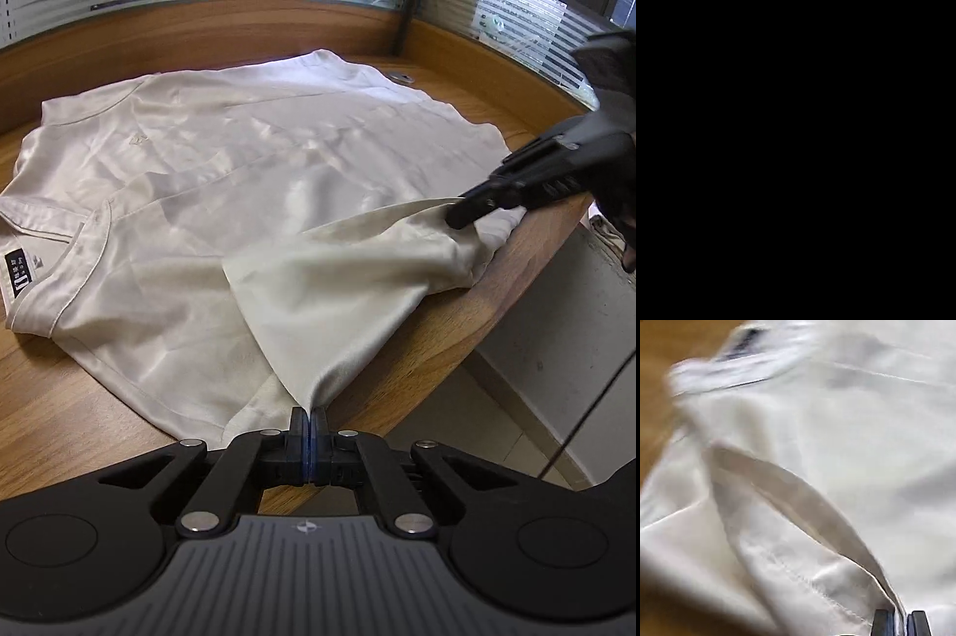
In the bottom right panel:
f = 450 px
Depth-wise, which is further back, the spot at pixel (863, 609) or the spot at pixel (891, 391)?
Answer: Farther: the spot at pixel (891, 391)
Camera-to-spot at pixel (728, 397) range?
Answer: It's about 353 millimetres away.
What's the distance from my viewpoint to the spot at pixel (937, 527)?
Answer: It's about 228 millimetres away.
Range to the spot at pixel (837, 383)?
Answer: 336 millimetres.
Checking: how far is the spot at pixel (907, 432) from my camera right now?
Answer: I'd say 284 millimetres.
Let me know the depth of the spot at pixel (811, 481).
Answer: The spot at pixel (811, 481) sits about 276 millimetres away.
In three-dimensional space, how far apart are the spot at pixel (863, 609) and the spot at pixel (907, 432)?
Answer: Around 164 millimetres, point to point.
